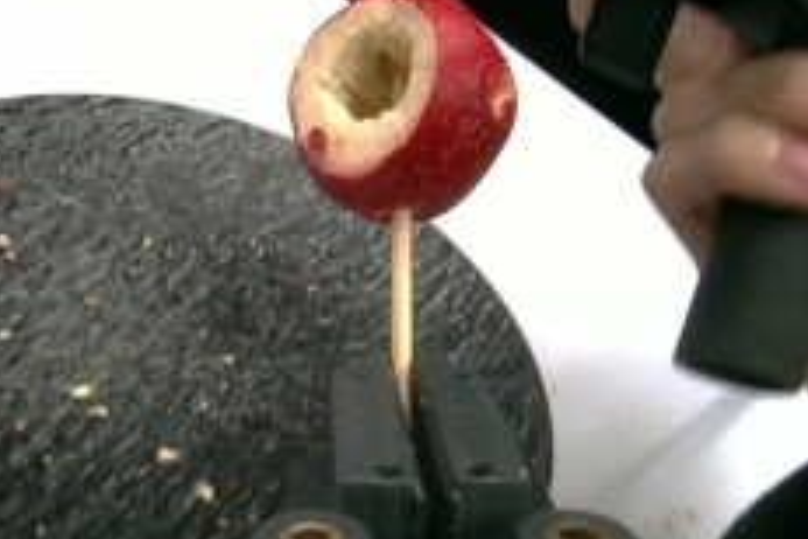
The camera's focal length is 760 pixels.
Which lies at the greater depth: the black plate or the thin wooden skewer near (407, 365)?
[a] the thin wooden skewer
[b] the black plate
b
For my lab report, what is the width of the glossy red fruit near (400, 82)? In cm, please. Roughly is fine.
3 centimetres
